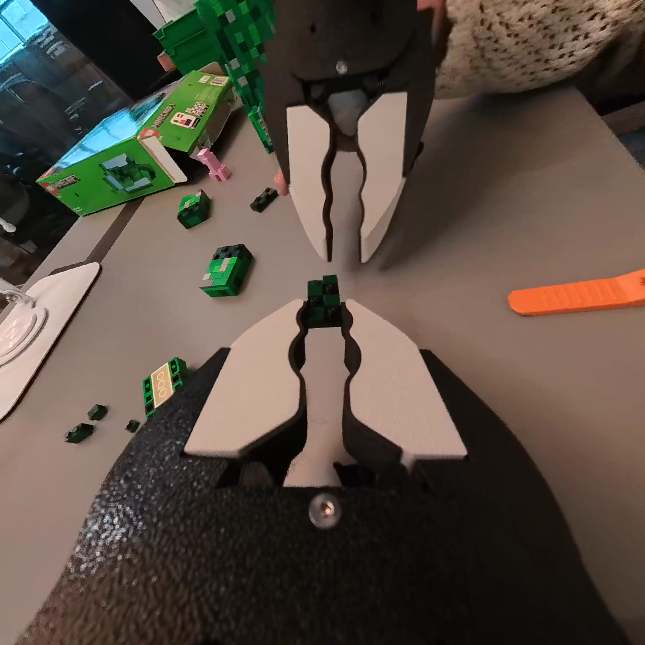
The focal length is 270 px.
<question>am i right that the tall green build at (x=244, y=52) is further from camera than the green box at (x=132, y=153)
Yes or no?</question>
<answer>no</answer>
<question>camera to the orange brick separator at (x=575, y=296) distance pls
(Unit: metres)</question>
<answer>about 0.141 metres</answer>
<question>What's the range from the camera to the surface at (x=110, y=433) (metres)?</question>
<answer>about 0.216 metres</answer>
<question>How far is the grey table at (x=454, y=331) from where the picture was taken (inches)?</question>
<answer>about 6.3 inches</answer>
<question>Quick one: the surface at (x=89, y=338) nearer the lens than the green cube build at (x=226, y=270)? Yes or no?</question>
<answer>no</answer>
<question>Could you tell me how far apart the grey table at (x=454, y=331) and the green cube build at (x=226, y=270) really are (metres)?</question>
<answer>about 0.191 metres</answer>
